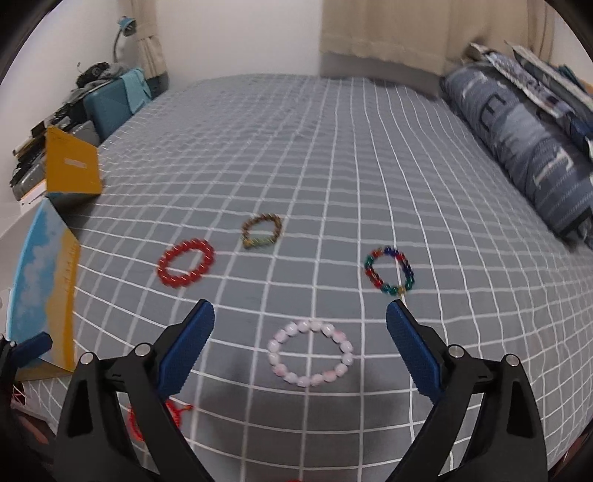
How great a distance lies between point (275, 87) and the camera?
760 mm

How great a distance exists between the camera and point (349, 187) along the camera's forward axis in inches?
14.61

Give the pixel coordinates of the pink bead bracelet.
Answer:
[310,352]

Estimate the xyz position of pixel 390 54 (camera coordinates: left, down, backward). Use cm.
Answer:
(-34.0, -72.6, -61.0)

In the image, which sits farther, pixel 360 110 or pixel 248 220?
pixel 360 110

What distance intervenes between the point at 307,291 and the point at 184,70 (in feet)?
4.202

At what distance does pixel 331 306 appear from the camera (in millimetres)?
223

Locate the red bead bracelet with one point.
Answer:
[186, 263]

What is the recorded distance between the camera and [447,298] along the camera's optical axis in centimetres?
22.6

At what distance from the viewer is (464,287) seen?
234 mm

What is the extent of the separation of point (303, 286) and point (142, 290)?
0.196 metres

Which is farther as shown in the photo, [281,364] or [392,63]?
[392,63]

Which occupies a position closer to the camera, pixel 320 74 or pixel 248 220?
pixel 248 220

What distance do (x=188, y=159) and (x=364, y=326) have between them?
47.7 centimetres

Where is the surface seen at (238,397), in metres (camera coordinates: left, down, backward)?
(0.056, 0.137, -0.162)

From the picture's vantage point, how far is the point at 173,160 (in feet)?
1.454

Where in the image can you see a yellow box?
[72, 167]

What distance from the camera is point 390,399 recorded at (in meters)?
0.160

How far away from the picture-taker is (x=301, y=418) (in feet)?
0.499

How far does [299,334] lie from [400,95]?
3.166 ft
